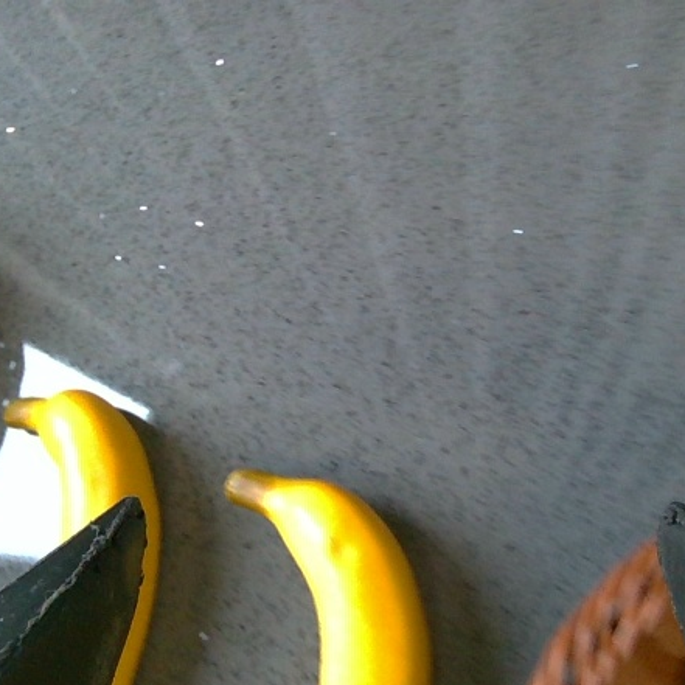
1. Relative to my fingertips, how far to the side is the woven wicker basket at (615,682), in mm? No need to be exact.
Should be 62 mm to the right.
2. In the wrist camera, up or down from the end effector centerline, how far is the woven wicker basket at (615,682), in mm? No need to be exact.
The woven wicker basket at (615,682) is 80 mm down.
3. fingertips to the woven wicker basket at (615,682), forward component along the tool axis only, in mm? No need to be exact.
Around 25 mm forward.
